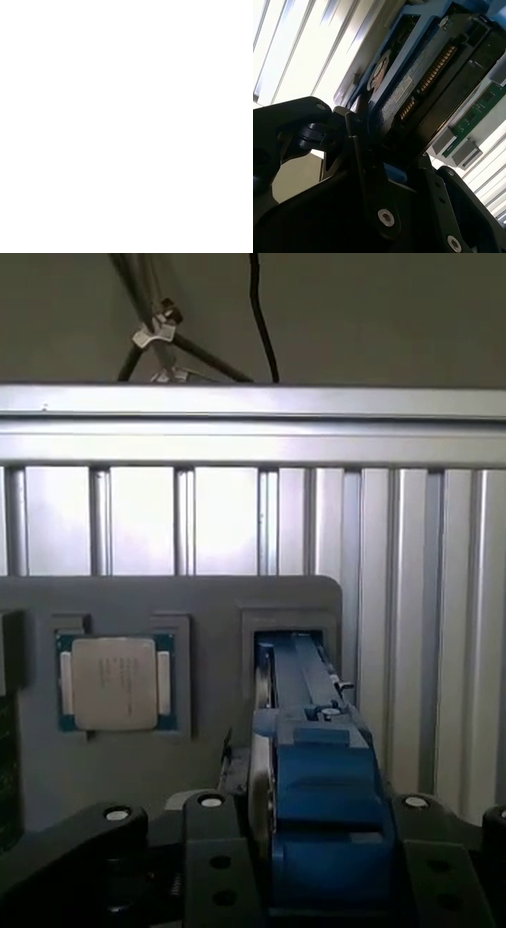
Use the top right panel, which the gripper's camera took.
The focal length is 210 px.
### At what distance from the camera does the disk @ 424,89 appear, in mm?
98

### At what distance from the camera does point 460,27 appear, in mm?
87

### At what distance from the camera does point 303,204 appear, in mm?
62

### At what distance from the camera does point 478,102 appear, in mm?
256

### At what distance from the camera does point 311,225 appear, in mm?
58

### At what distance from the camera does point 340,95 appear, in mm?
252

